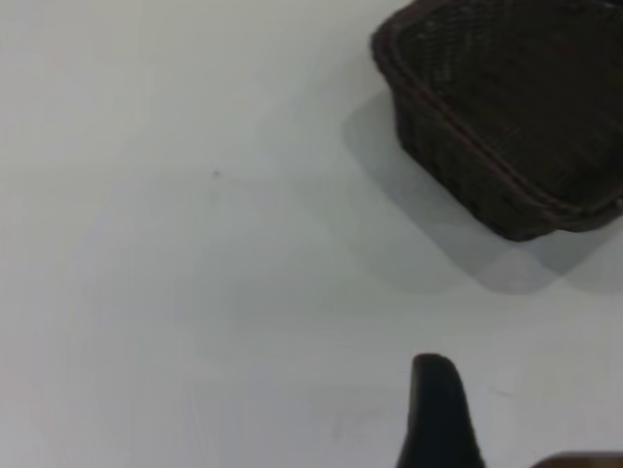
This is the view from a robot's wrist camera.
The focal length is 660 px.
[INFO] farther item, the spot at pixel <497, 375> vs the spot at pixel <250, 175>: The spot at pixel <250, 175>.
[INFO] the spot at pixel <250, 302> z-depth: 451mm.
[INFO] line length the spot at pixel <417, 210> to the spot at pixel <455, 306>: 79mm.
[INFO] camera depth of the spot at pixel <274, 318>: 445mm.
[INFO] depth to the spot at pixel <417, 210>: 486mm.
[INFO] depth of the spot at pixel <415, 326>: 443mm.
